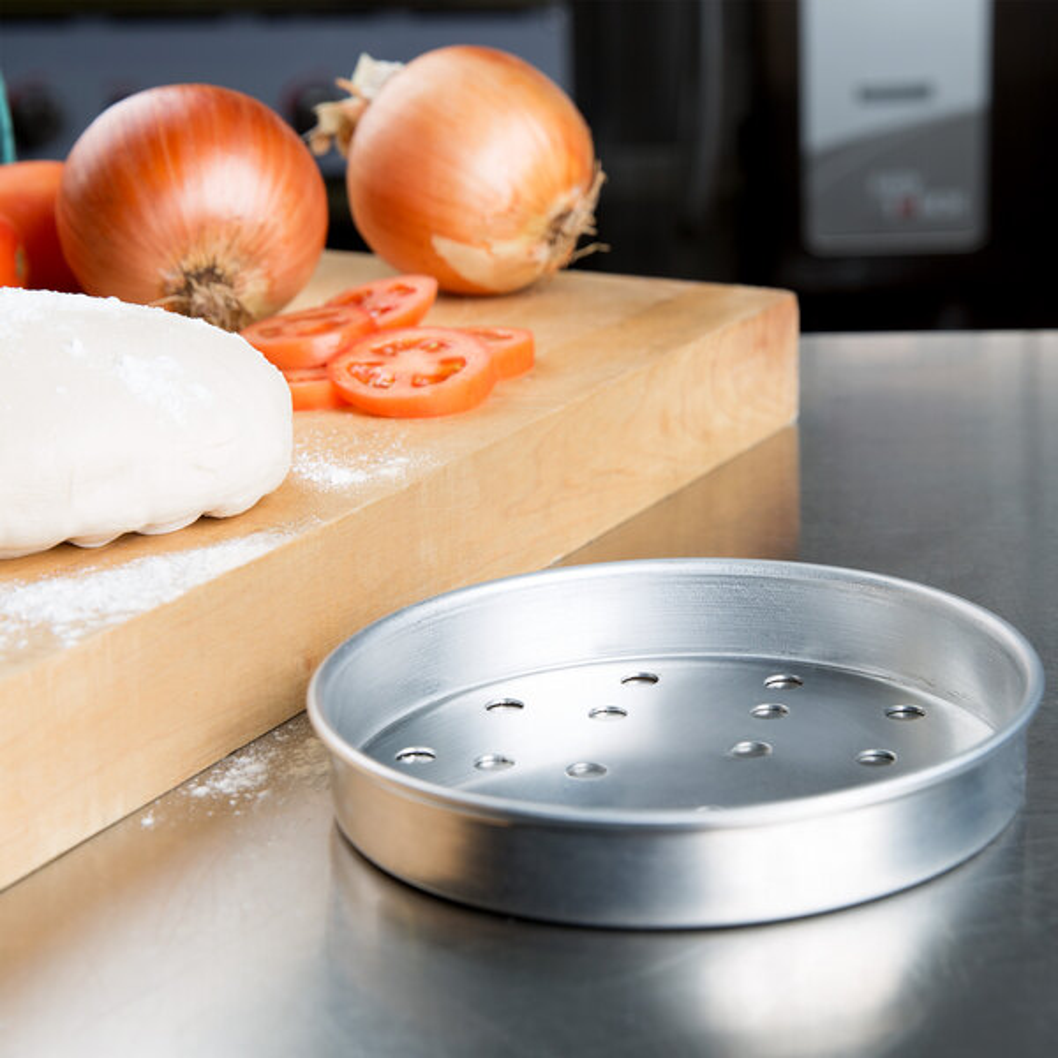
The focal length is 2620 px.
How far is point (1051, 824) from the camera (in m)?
0.61
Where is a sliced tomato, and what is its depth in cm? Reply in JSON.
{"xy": [415, 372], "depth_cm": 81.8}
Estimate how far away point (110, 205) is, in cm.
86.3
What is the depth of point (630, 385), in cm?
84.7
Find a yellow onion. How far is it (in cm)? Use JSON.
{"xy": [466, 166], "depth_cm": 92.6}
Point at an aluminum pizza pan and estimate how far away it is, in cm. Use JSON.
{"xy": [679, 739], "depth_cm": 64.7}
